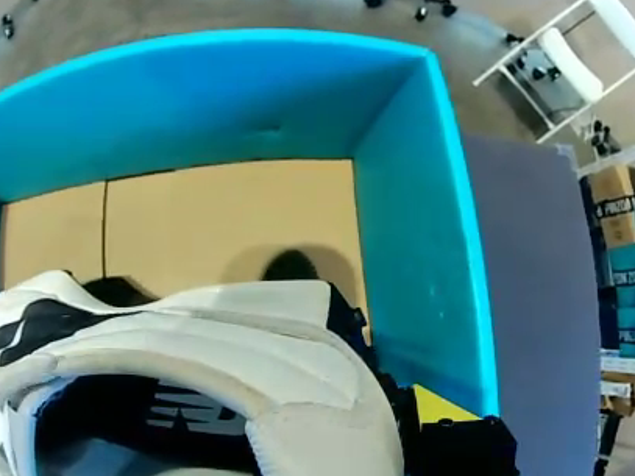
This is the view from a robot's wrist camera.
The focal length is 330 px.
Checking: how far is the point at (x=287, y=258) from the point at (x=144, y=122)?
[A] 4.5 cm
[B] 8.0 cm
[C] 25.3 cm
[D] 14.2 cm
D
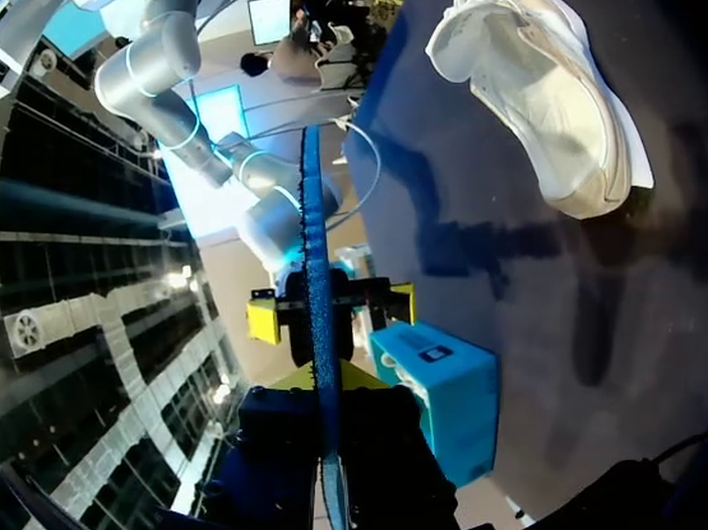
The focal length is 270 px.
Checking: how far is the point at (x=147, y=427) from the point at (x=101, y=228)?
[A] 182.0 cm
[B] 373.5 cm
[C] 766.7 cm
B
